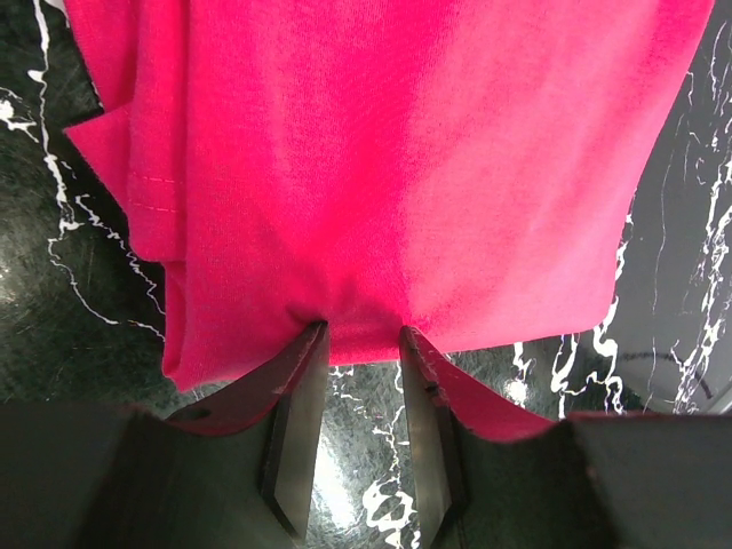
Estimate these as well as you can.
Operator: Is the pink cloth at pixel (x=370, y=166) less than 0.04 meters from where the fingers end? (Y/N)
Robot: N
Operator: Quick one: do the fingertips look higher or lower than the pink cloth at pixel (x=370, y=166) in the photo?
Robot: lower
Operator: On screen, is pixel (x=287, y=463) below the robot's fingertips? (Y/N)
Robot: Y
